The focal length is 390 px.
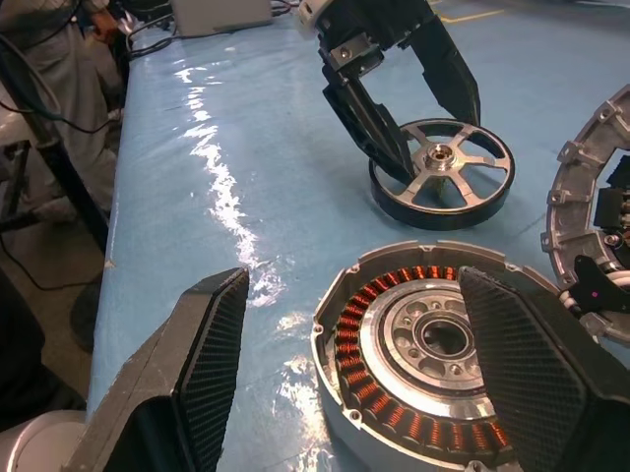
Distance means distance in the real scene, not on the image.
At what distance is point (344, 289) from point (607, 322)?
3.58 inches

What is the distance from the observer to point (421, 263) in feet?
0.565

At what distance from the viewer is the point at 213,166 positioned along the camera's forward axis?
32.6 cm

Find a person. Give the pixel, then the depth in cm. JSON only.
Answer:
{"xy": [49, 59], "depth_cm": 104.0}

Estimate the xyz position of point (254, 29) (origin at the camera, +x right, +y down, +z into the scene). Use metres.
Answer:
(-0.110, -0.407, 0.745)

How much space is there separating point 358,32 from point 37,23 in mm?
1088

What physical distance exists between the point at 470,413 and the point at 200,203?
0.738 ft

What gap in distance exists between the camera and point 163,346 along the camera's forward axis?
0.069 meters

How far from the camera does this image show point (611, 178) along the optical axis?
13.4 centimetres

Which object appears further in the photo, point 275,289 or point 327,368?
point 275,289

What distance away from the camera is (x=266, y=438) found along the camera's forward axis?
14.6 cm

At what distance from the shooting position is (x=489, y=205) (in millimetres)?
217

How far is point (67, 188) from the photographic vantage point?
91.3 cm

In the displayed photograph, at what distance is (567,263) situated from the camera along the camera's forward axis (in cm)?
14.1

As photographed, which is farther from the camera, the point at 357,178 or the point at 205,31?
the point at 205,31

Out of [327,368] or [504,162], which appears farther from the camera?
[504,162]

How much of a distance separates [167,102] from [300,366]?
0.410 meters

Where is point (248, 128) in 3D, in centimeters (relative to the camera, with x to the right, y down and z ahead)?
(-6.1, -10.8, 37.9)
